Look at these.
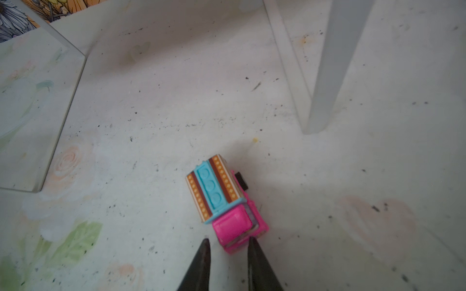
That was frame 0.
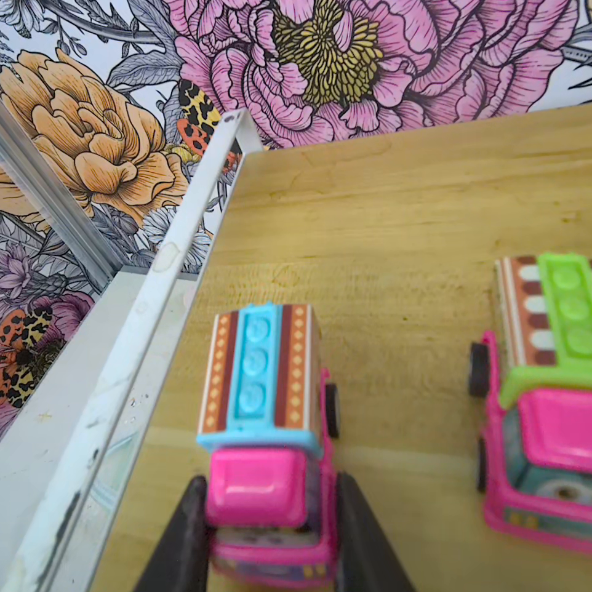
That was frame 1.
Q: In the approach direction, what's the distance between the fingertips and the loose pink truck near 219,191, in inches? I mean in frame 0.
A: 0.3 inches.
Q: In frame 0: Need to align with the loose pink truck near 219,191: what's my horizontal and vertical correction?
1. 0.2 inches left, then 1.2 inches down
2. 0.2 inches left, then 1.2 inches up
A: 2.
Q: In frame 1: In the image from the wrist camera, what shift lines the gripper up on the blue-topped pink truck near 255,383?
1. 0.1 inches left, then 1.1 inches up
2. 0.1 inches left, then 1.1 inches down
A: 1.
